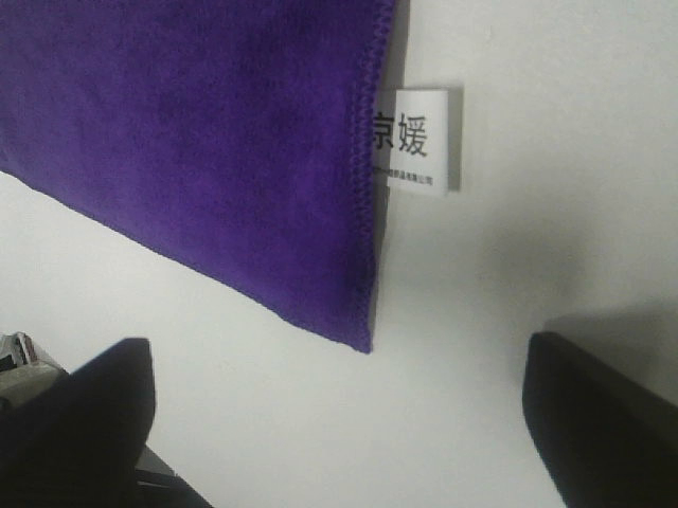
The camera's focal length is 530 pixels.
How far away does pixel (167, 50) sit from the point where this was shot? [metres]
Roughly 0.166 meters from the viewpoint.
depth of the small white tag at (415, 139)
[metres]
Depth: 0.122 meters.
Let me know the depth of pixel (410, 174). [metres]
Somewhere near 0.126 meters.
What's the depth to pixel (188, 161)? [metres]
0.176 meters or so.
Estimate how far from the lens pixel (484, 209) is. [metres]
Roughly 0.117 meters.
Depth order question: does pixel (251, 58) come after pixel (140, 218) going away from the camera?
no
